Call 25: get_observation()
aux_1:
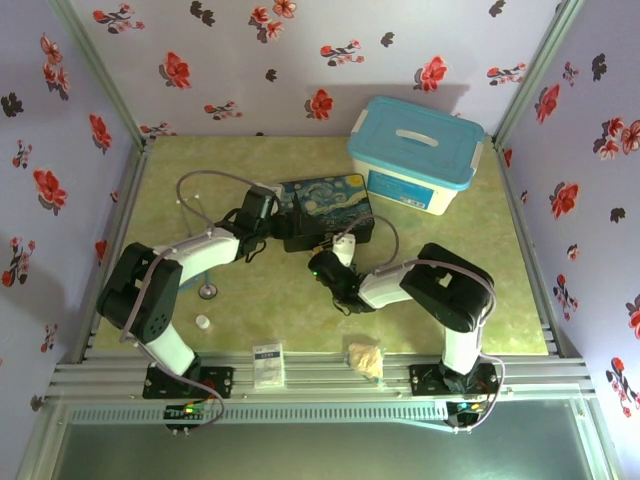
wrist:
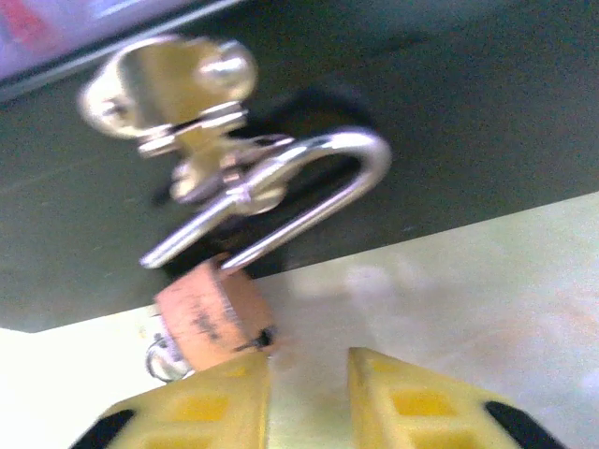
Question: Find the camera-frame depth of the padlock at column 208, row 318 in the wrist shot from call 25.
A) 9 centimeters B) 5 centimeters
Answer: A

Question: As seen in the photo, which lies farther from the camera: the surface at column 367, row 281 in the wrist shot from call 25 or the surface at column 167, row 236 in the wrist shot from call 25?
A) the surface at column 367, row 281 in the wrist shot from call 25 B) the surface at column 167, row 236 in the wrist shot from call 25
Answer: A

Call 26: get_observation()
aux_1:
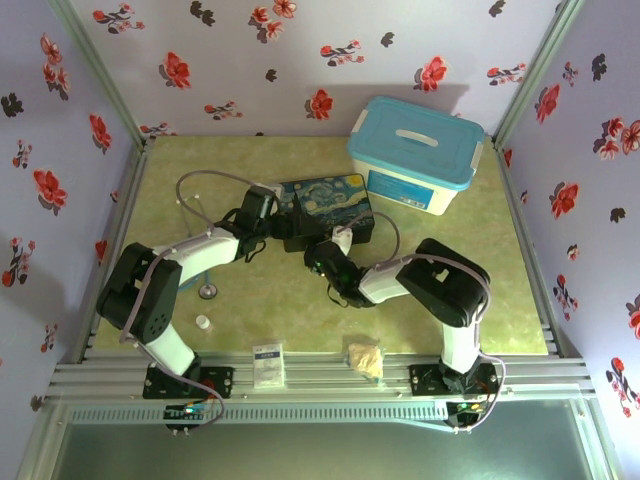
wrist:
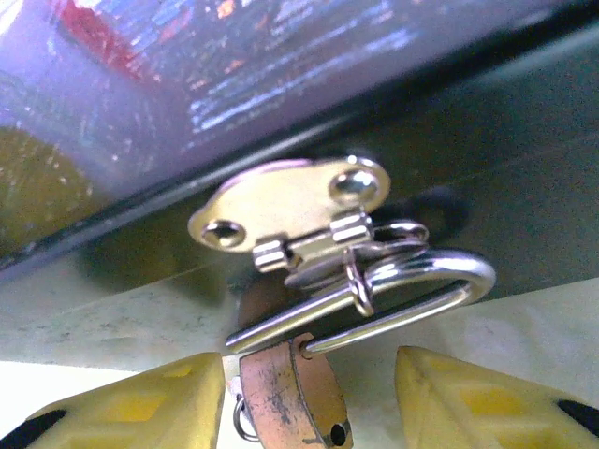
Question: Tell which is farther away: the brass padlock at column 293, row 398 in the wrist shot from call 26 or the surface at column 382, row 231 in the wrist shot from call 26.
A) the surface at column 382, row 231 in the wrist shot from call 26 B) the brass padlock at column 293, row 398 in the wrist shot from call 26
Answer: B

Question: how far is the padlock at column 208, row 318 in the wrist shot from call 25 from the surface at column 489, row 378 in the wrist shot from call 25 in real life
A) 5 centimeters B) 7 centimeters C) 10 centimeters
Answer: B

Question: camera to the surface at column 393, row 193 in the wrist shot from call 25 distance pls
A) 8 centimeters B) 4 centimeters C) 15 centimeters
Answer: A

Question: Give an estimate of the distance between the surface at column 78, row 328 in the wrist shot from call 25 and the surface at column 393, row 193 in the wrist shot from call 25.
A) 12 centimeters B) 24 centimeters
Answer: A

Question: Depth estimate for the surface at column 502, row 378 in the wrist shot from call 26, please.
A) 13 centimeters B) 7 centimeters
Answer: B

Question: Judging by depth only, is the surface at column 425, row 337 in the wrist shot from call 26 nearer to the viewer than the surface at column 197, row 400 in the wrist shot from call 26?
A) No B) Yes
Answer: A

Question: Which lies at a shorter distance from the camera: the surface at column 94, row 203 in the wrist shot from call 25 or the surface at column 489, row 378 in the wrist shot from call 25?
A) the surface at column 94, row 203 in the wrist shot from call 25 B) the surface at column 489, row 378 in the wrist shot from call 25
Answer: A

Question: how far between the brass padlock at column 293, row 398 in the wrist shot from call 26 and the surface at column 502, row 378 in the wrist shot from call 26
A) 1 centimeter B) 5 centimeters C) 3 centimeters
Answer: B

